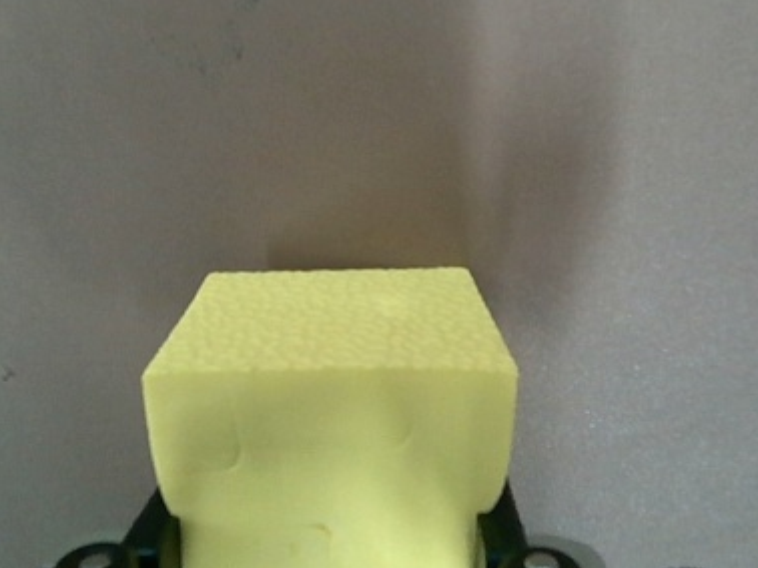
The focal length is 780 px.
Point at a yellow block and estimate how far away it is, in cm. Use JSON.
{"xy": [329, 410], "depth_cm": 12.3}
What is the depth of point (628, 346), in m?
0.18
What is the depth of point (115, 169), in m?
0.18
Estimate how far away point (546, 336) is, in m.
0.18
